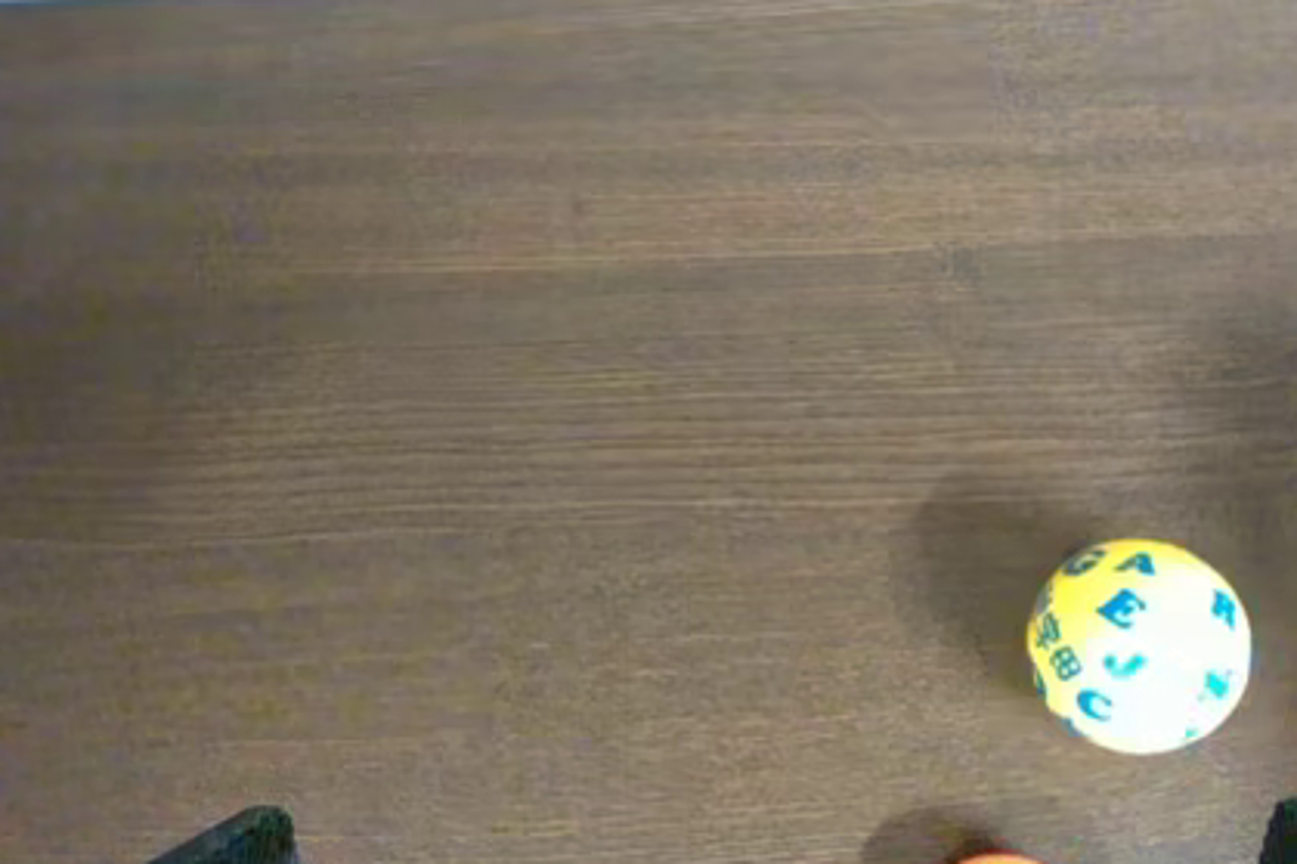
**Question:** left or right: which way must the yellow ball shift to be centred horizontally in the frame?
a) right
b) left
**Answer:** b

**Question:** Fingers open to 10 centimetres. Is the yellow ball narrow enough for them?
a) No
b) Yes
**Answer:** b

